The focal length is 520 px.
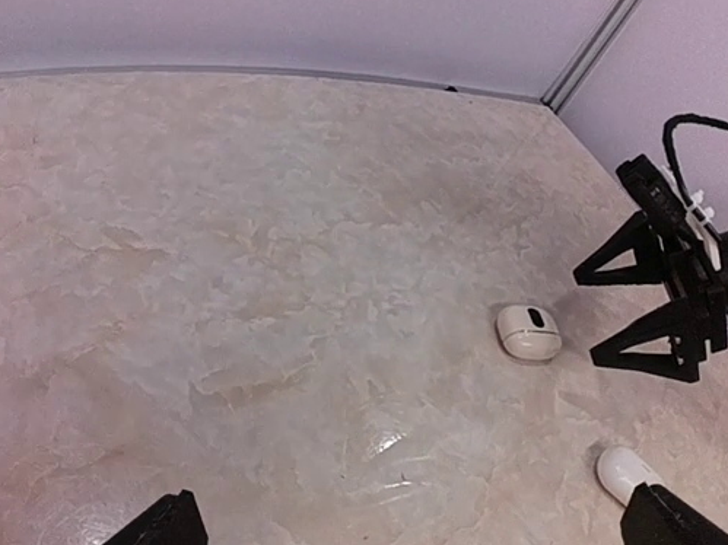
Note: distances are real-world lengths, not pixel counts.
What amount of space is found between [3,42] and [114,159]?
0.651ft

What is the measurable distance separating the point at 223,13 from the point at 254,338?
13.75 inches

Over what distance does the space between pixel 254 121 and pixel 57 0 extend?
22.6 centimetres

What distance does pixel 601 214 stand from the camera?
59.8 centimetres

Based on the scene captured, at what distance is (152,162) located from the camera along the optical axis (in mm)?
364

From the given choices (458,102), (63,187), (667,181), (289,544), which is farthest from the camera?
(458,102)

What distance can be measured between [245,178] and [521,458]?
289 mm

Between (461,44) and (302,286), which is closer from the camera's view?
(302,286)

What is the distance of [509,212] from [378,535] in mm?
358

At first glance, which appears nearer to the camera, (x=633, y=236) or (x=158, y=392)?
(x=158, y=392)

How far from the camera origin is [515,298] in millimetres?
426

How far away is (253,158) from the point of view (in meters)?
0.410

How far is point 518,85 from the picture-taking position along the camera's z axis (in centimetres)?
77.0

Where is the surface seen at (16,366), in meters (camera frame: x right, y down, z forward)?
(-0.189, 0.050, 0.233)

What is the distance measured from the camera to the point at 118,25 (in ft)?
1.373

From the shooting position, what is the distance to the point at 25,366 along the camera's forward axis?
236mm

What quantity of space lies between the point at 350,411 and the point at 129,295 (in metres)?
0.151

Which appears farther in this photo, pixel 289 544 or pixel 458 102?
pixel 458 102

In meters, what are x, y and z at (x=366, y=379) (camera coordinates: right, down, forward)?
(0.001, 0.067, 0.319)

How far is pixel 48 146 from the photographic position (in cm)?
33.3

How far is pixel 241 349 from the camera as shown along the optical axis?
0.299 metres

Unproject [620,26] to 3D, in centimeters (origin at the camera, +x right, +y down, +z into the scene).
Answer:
(40.9, -40.1, 69.7)

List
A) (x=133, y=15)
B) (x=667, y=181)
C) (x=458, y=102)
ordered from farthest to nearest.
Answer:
1. (x=458, y=102)
2. (x=133, y=15)
3. (x=667, y=181)
